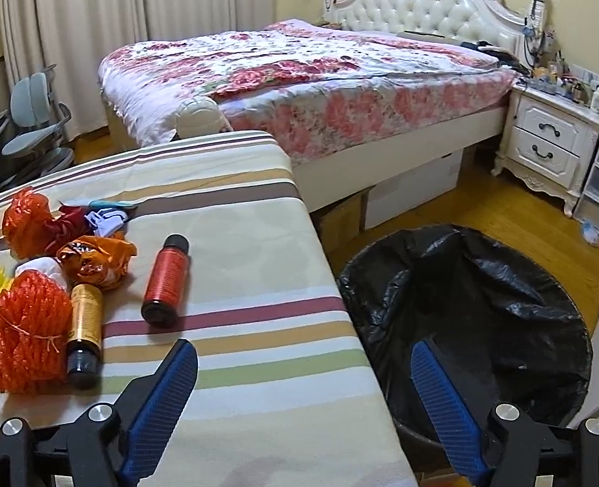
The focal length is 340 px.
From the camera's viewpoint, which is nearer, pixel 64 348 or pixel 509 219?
pixel 64 348

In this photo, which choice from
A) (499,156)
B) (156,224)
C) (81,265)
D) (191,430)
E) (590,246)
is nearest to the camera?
(191,430)

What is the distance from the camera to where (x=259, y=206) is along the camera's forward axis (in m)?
0.30

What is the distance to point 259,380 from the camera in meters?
0.17

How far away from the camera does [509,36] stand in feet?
4.83

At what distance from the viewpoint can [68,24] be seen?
1742 millimetres

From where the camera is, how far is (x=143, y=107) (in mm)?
681

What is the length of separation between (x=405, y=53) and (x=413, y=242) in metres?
1.20

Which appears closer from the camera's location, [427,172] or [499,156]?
[427,172]

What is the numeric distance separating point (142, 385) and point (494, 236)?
4.826 ft

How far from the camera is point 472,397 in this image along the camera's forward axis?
74 mm

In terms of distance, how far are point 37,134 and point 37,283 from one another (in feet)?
7.87

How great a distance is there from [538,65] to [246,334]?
2193mm

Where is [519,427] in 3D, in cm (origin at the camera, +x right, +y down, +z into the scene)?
(5.3, 4.4, 5.9)

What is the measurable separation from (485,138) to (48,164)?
280.8cm

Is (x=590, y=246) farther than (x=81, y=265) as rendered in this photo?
Yes

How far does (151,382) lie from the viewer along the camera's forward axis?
0.08 metres

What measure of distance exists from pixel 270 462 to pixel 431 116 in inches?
47.98

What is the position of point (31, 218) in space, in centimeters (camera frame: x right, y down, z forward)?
(-21.6, -2.3, 20.8)

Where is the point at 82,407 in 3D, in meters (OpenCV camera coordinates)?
(-0.123, 0.091, 0.145)

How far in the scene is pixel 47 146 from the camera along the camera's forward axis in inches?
77.56

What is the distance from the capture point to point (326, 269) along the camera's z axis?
237 millimetres

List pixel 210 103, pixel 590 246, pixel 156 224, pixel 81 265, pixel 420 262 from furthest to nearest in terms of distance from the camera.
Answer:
1. pixel 590 246
2. pixel 210 103
3. pixel 420 262
4. pixel 156 224
5. pixel 81 265
